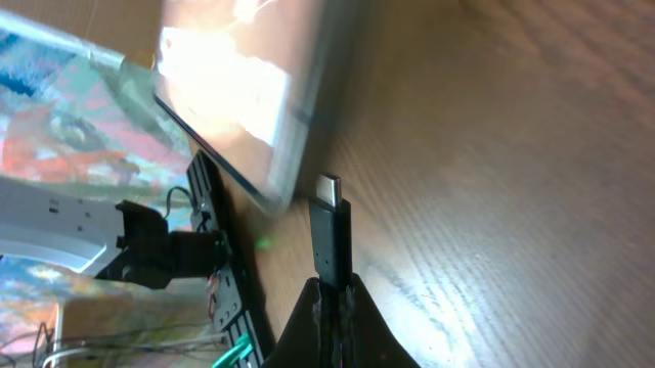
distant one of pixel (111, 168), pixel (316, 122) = pixel (111, 168)
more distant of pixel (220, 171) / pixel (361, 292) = pixel (220, 171)
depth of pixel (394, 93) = 12.6 in
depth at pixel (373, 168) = 12.8 in
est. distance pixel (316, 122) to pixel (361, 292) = 12.9 in
